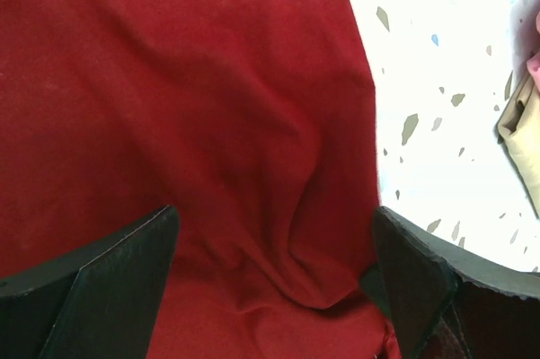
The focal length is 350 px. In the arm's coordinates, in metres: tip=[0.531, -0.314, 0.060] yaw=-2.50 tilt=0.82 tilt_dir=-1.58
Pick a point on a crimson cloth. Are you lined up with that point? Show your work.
Crimson cloth: at (186, 72)
Going straight down, the gripper lands at: (238, 190)
Offset right in the picture: about -0.024 m
Offset up in the picture: about 0.058 m
Picture right, in the arm's axes = (cos(yaw), sin(yaw)) = (cos(-2.50), sin(-2.50)) = (-0.801, -0.598)
Picture up, in the arm's axes = (-sin(yaw), cos(yaw)) = (0.598, -0.801)
Move = offset right * picture right + offset up * picture up = -0.024 * (-0.801, -0.598) + 0.058 * (0.598, -0.801) = (0.054, -0.032) m
Target = tip + move = (0.531, -0.314) + (0.054, -0.032) = (0.585, -0.346) m
Distance to move = sqrt(0.054^2 + (-0.032)^2) = 0.063 m
Lined up (within 0.02 m)? 0.063 >= 0.02, so no
